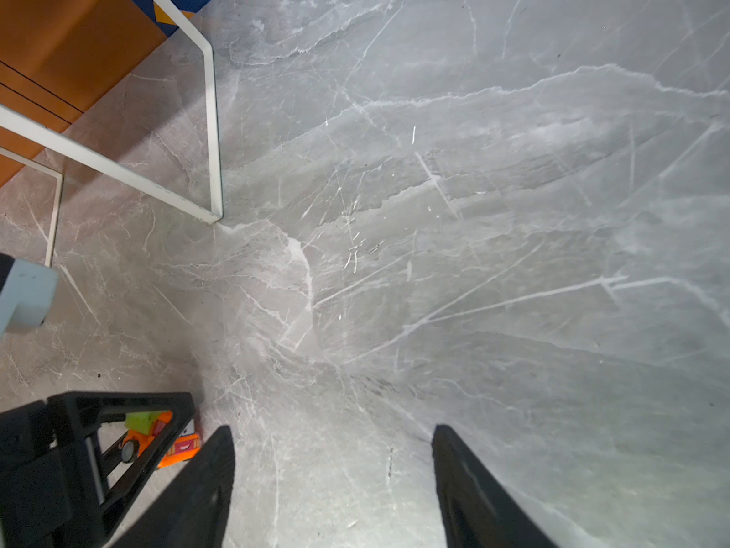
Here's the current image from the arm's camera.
Operator: If I'm looking through this camera, how far away is the white shelf leg at pixel column 216, row 142 in centimetres? Round it.
Robot: 27 centimeters
Operator: Looking at this photo, what's the depth of the held truck at pixel column 153, row 429 in centimetres? Round it.
Robot: 19 centimeters
Operator: Next, the distance between the white shelf leg at pixel column 216, row 142 and the point at column 172, row 279. I need it in centimetres. Round it.
Robot: 12 centimeters
Operator: Distance of the point at column 172, row 279 from the lens in centimetres? Round it.
Robot: 25 centimeters
Operator: Say whether the point at column 667, row 422 is located less than 5 centimeters from the camera that shot this. Yes or no?
Robot: No
